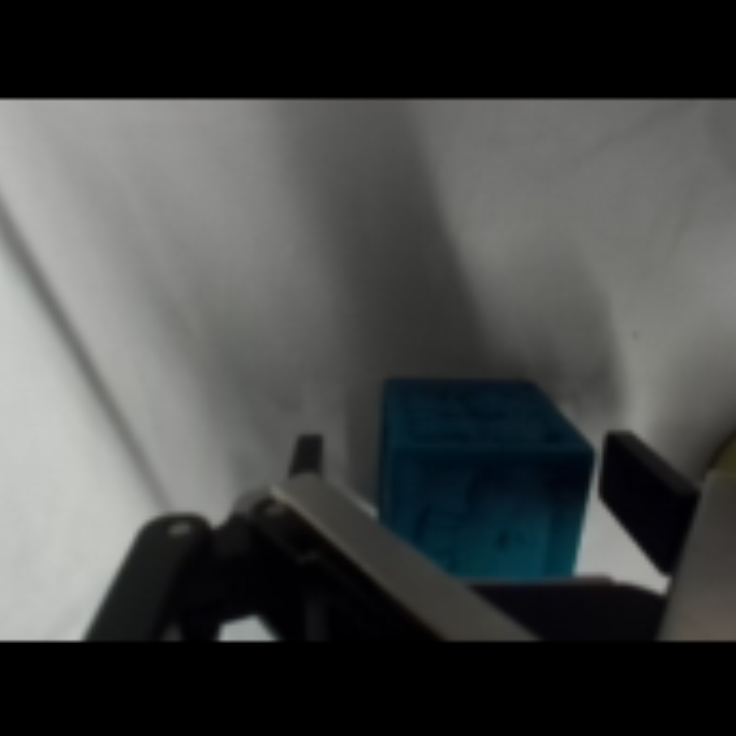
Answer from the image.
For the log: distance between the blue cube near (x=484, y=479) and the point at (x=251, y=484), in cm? 9.3 cm
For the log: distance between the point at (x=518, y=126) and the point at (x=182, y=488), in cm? 17.1 cm
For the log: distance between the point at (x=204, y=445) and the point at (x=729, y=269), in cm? 19.3 cm
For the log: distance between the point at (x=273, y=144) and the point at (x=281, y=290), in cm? 4.5 cm
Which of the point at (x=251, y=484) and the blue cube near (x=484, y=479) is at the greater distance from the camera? The point at (x=251, y=484)
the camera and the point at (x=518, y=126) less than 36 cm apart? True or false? True
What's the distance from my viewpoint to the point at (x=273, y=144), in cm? 16.1 cm
